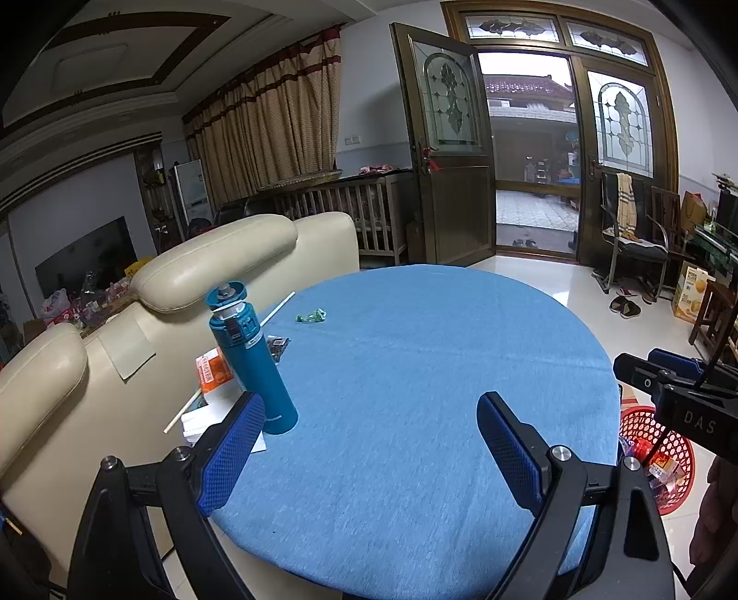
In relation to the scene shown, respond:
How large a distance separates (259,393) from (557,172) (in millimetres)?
2970

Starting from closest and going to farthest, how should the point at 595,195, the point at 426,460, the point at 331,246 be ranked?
the point at 426,460, the point at 331,246, the point at 595,195

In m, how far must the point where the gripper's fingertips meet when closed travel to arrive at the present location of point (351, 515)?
0.25

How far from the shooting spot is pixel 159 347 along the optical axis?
0.52m

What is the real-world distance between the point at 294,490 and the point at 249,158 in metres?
3.90

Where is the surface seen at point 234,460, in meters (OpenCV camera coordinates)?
(-0.047, 0.050, 0.082)

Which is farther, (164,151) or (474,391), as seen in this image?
(164,151)

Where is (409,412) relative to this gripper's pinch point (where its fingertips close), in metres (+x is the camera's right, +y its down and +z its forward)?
(0.063, 0.111, 0.281)

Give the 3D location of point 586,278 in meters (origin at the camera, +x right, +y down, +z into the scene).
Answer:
(1.904, -0.338, 1.924)

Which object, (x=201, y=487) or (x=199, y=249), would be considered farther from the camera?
(x=199, y=249)

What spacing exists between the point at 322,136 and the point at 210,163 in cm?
205.4

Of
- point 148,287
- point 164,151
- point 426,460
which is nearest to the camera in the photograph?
point 426,460

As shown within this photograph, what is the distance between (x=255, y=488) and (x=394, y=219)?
214.5 centimetres

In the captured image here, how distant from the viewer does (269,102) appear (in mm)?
2512

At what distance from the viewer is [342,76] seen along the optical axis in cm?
215.4

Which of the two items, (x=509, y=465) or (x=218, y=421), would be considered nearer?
(x=509, y=465)

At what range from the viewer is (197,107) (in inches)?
113.83

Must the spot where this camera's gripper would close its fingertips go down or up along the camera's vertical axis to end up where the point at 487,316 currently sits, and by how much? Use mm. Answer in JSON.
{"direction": "up", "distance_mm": 35}

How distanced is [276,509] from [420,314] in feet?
1.65

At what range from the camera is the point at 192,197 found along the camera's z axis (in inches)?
136.16

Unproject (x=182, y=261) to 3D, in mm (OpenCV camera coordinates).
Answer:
(-435, -130, 555)

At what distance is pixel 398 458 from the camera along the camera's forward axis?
1.133ft

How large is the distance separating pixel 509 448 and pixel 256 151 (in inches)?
153.78

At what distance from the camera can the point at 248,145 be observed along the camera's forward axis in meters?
2.98

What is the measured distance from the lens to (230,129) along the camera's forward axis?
2.93m

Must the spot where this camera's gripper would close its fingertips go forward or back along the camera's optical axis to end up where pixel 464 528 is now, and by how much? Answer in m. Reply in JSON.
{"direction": "forward", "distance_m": 0.111}

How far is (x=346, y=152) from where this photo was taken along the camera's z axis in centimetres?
264.2
